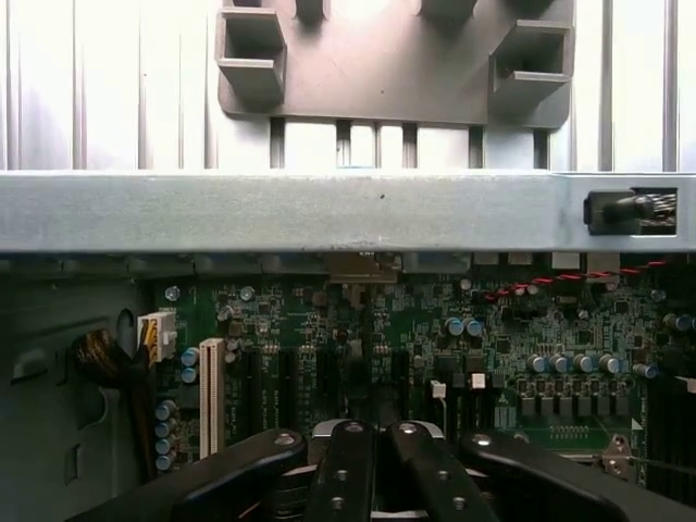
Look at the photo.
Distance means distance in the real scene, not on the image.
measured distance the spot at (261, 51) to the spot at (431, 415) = 22.3 cm
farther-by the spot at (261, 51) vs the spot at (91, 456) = 4.9 cm
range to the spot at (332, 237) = 8.7 cm
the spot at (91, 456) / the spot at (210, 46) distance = 23.0 cm
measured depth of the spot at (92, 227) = 8.6 cm
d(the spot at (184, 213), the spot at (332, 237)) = 3.0 cm
